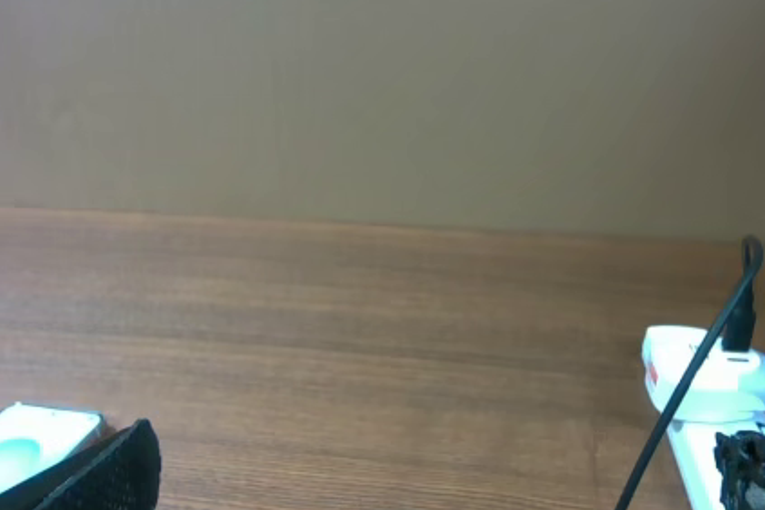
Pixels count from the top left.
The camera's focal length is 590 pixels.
* **the phone at pixel [33, 434] distance along gripper axis:** 190 mm.
* **the phone at pixel [33, 434] horizontal offset from tool tip:** 242 mm left.
